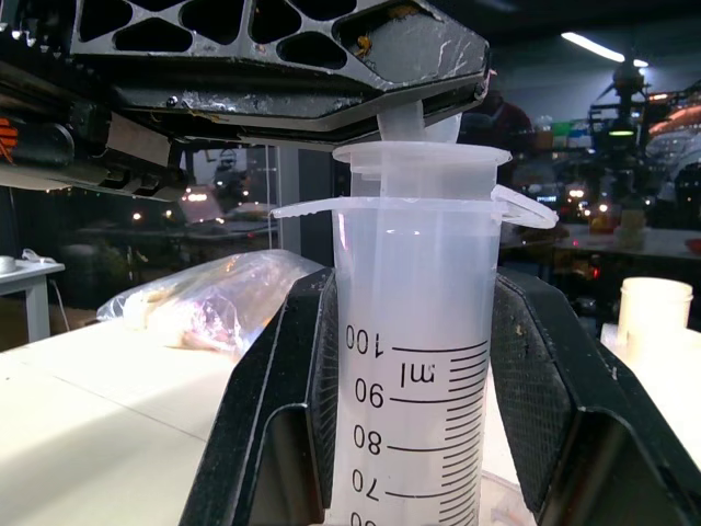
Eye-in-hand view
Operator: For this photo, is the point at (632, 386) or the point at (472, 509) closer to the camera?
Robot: the point at (632, 386)
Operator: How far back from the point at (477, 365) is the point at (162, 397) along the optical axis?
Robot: roughly 36.9 centimetres
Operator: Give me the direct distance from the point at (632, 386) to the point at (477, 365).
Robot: roughly 2.9 centimetres
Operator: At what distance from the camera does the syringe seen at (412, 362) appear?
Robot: roughly 8.3 centimetres
